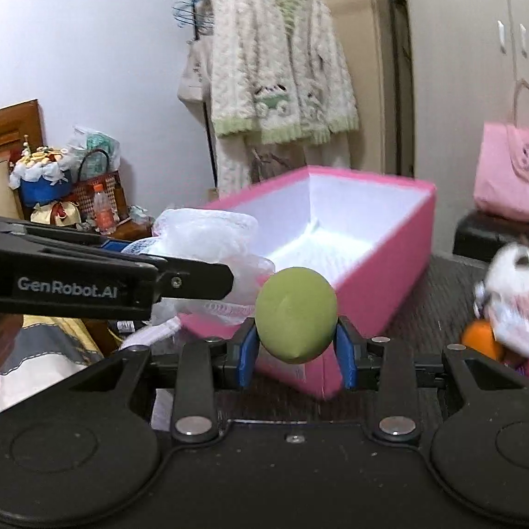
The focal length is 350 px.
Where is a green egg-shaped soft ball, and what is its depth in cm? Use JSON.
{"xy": [295, 304], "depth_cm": 12.6}
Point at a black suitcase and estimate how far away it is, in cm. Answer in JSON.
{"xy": [483, 233], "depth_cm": 87.8}
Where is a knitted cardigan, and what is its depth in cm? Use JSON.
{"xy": [280, 70], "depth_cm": 100.5}
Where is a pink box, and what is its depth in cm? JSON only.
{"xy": [362, 229], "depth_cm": 50.9}
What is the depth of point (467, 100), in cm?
93.3
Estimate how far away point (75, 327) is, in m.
0.84
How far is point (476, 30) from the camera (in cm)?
81.4
